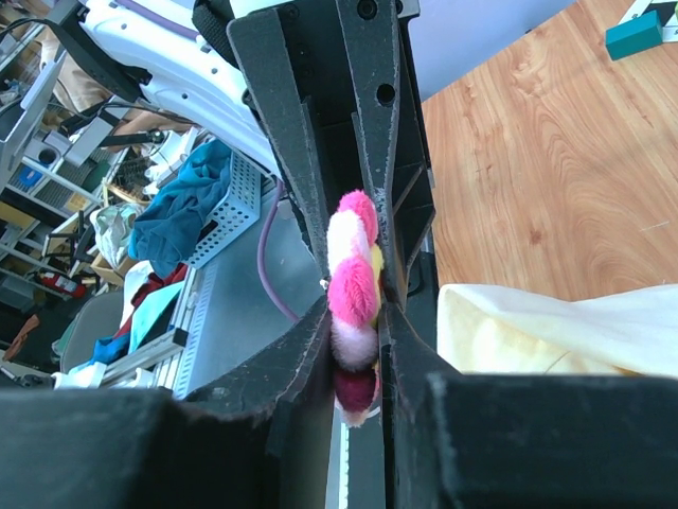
Looking at pixel [81, 286] and pixel [393, 274], the camera sits closer to pixel [393, 274].
A string stretched from pixel [10, 343] to pixel [81, 286] would measure twenty-nine inches.
Pixel [118, 213] lies at roughly sixty inches from the camera.
The front-to-back separation from pixel [246, 406] back to pixel [10, 343] is one hundred sixty-two inches.
The distance between the lens and pixel [263, 380] is three inches.
The depth at pixel [637, 52] is eighteen inches.
Between pixel [393, 274] and pixel [118, 213], the distance is sixty-one inches.
